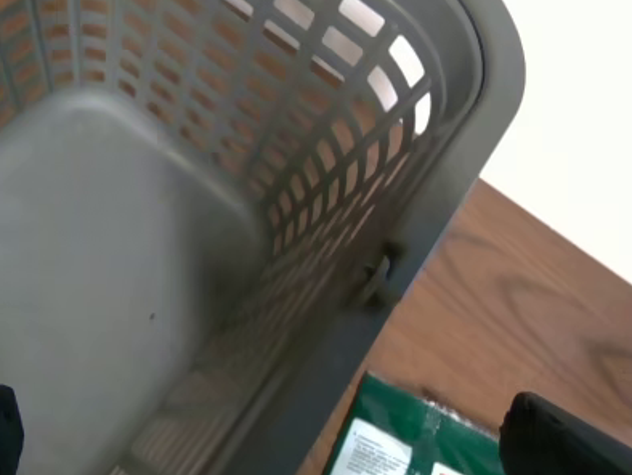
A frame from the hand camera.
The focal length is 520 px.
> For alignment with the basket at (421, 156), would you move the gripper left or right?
The lateral correction needed for the basket at (421, 156) is to the right.
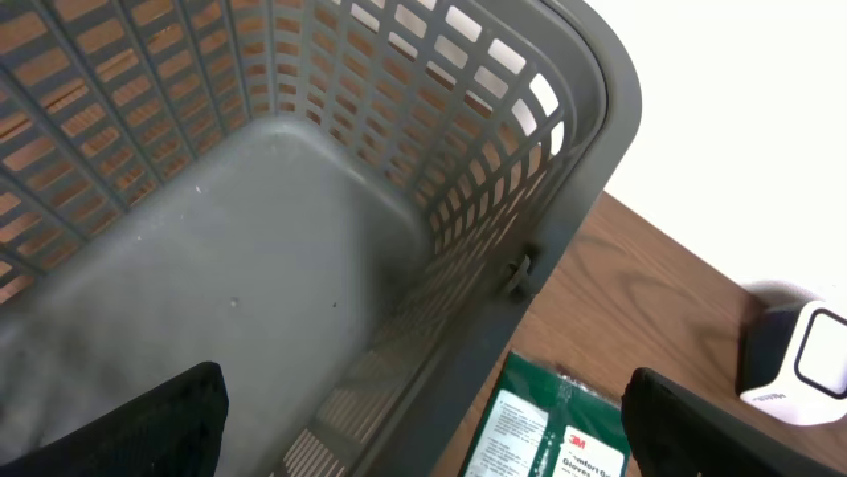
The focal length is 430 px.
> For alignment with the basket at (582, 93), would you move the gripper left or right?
The lateral correction needed for the basket at (582, 93) is to the right.
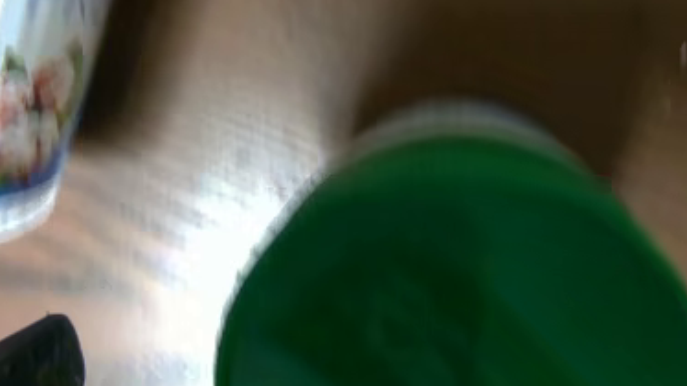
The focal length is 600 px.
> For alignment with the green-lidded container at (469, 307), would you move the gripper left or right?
The lateral correction needed for the green-lidded container at (469, 307) is to the right.
